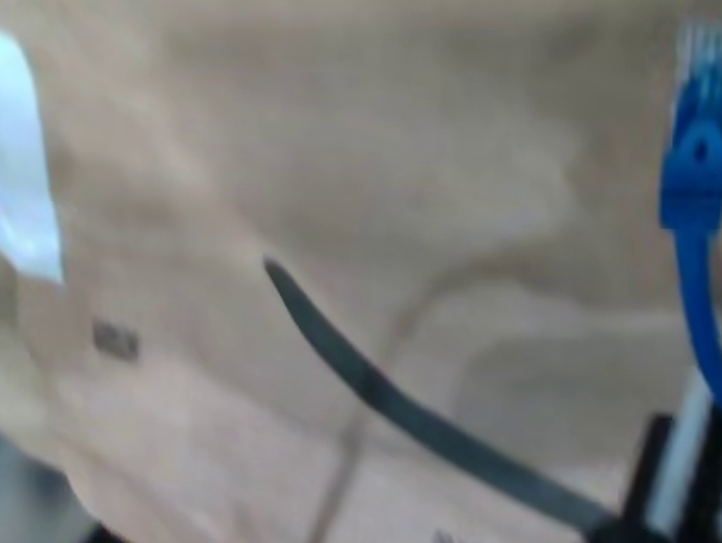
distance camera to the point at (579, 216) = 10 inches
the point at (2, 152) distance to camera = 14 inches
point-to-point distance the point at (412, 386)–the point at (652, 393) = 3 inches
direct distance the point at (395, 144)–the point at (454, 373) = 4 inches
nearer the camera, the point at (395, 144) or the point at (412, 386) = the point at (395, 144)
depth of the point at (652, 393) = 11 inches
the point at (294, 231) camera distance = 12 inches
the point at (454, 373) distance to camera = 13 inches
